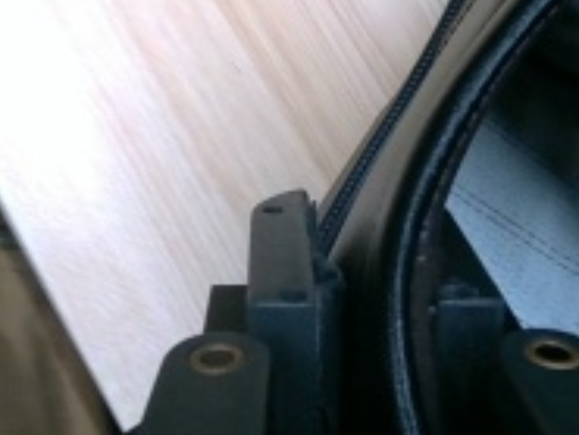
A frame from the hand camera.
Q1. From the viewpoint of this shot, is pixel (111, 26) under 10 centimeters away? Reply YES or NO.
A1. NO

Q2. From the viewpoint of this shot, is pixel (558, 420) under 4 centimeters away? Reply YES or NO.
A2. NO

Q3. From the viewpoint of this shot, is pixel (298, 336) under 4 centimeters away? Reply YES or NO.
A3. NO

